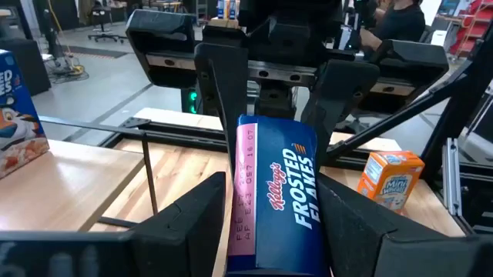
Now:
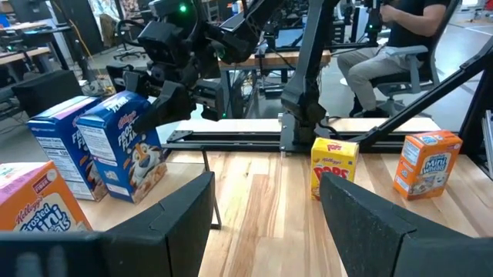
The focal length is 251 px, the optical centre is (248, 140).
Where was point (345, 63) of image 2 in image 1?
hidden
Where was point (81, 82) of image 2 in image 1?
[45, 56]
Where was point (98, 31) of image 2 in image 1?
[75, 5]
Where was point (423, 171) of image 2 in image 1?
[383, 192]
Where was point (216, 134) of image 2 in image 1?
[176, 127]
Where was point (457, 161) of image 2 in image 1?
[416, 186]
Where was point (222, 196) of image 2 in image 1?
[168, 194]
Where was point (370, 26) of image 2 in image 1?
[350, 46]
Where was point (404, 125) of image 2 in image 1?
[369, 143]
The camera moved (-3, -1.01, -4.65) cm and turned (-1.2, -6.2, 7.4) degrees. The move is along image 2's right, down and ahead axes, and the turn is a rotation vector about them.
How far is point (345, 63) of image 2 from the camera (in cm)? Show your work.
Same point in image 1: hidden, so can't triangulate
Depth by eye ≈ 201.8 cm
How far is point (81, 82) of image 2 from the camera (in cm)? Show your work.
Same point in image 1: (45, 56)
Lens distortion: small
Without the rotation = (45, 56) rotated by (1.2, 6.2, -7.4) degrees = (77, 80)
Parallax in x = 77 - 81 = -4 px, too small to triangulate
Depth by eye ≈ 382.5 cm
